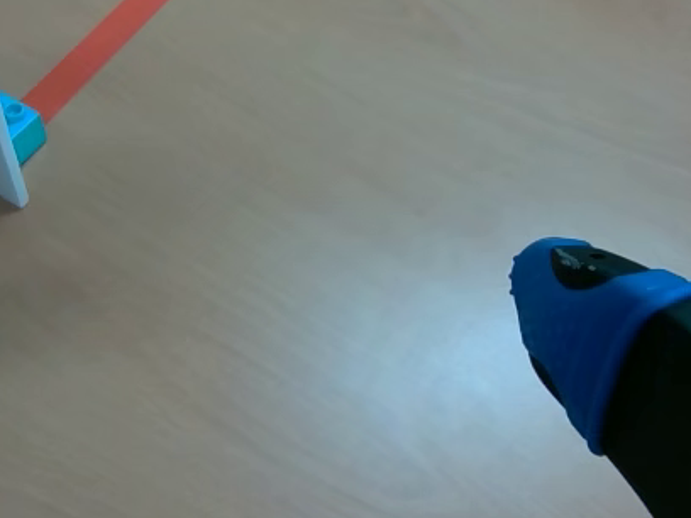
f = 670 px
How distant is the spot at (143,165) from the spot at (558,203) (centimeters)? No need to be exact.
I'd say 21 cm.

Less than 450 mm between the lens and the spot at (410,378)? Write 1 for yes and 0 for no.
1

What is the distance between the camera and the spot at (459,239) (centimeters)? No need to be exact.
Looks like 33 cm.

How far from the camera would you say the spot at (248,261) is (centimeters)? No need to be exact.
It's about 31 cm away.

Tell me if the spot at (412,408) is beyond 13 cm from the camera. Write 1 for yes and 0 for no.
1

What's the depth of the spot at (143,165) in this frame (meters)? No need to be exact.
0.32 m or so.

